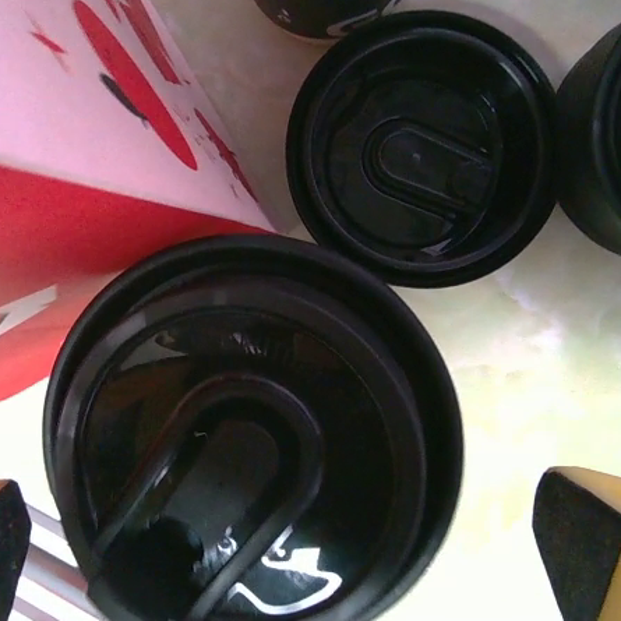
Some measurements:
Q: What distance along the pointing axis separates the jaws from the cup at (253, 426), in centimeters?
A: 0.9
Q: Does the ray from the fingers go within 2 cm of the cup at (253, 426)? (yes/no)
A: yes
